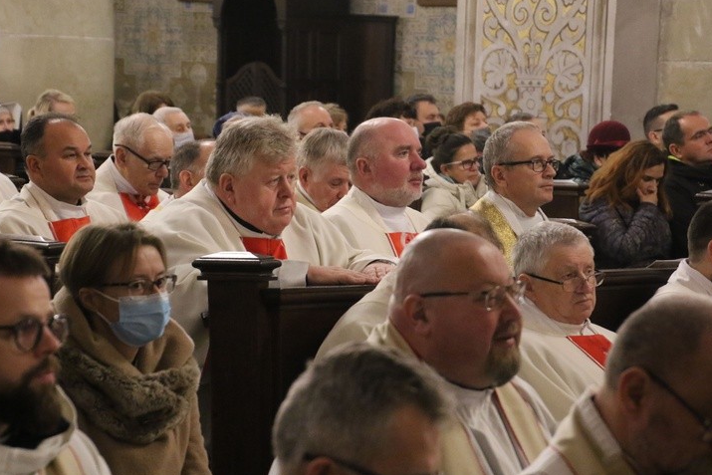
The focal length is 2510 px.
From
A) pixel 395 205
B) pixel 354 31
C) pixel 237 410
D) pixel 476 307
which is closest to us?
pixel 476 307

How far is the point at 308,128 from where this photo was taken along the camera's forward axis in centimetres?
1695

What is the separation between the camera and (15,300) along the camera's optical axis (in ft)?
16.0

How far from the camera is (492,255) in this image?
6.02 meters

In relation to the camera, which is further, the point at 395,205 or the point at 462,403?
the point at 395,205

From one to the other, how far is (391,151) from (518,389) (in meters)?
5.05

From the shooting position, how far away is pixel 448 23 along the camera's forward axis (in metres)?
25.4

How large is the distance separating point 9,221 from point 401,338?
16.1 ft

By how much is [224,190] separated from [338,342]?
2349mm

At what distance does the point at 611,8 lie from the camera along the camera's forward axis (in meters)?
19.6

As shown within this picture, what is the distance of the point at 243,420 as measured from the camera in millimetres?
7821

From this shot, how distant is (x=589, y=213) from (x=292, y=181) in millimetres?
3568

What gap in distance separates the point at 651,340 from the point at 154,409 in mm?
2133

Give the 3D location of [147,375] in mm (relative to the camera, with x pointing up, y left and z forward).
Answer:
(-355, 534, 6434)

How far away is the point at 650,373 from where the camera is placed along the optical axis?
14.8ft

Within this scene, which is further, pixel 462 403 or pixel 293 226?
pixel 293 226

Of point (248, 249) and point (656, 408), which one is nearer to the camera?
point (656, 408)

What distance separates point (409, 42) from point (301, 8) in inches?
49.7

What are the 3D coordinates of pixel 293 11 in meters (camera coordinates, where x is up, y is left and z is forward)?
(2.27, 0.63, 25.23)

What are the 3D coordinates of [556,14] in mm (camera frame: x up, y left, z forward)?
(1795, -1610, 20185)

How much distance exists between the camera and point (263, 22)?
28.1 metres

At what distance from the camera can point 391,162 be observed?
11562 millimetres

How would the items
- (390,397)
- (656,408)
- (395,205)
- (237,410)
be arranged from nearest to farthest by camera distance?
1. (390,397)
2. (656,408)
3. (237,410)
4. (395,205)
